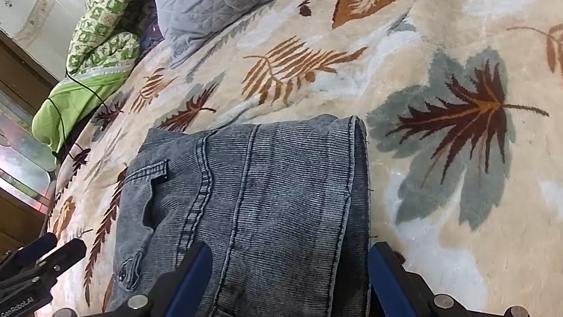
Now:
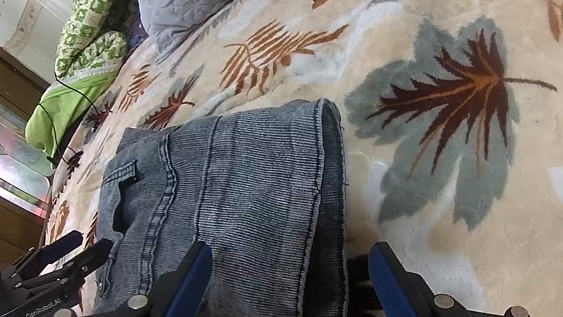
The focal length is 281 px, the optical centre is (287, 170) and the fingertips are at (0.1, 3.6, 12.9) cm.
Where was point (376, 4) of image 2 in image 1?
[396, 31]
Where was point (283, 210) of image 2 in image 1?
[317, 210]
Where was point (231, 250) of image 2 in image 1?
[271, 244]
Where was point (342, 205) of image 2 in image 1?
[367, 207]
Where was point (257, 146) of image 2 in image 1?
[294, 154]
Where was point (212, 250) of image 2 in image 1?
[252, 244]
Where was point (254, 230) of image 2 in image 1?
[292, 227]
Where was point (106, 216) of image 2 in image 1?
[131, 212]
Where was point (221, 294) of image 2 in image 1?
[260, 283]
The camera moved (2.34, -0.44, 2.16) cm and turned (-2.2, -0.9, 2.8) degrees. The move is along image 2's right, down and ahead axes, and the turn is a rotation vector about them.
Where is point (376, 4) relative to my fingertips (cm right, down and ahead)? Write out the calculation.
Match in image 1: (396, 31)
Lens distortion: too large to triangulate
Depth by eye ≈ 18.7 cm
Right of the camera ≈ 7.0 cm
Down from the camera ≈ -13.2 cm
From the fingertips = (right, down, depth) - fingertips = (7.0, -13.2, 18.7) - (0.1, 3.6, 12.9) = (6.9, -16.8, 5.8) cm
Is that point where the fingertips would close? no
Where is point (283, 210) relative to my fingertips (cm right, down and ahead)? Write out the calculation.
Match in image 1: (317, 210)
Lens distortion: small
With the camera's turn undone = (317, 210) rotated by (2.2, 0.9, -2.8) degrees = (323, 198)
Disparity in x = 323 - 283 = 40 px
Pixels from centre = 323 - 287 = 36 px
Depth = (focal length × move right - pixels from centre × move ahead) / disparity = (281 × 2.34 - 36 × 2.16) / 40 = (657.54 - 77.76) / 40 = 579.78 / 40 = 14.5 cm
Right of the camera = (x - centre x) × depth / focal length = (283 - 287) × 14.5 / 281 = -0.2 cm
Down from the camera = (y - centre y) × depth / focal length = (210 - 170) × 14.5 / 281 = 2.1 cm
From the fingertips = (right, down, depth) - fingertips = (-0.2, 2.1, 14.5) - (0.1, 3.6, 12.9) = (-0.3, -1.5, 1.6) cm
Is that point where the fingertips would close? no
